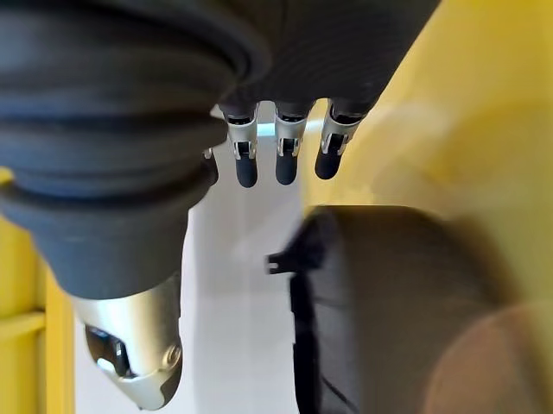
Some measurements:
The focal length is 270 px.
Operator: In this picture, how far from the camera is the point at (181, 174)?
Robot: 0.061 m
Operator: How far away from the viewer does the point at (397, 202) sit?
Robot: 0.182 m
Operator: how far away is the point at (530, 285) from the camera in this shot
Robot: 0.111 m
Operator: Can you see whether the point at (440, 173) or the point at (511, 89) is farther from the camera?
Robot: the point at (440, 173)
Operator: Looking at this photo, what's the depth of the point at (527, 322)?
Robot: 0.111 m
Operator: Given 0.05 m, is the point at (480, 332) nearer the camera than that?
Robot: nope
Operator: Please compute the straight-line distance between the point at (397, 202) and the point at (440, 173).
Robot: 0.033 m
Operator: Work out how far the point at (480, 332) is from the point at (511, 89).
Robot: 0.108 m
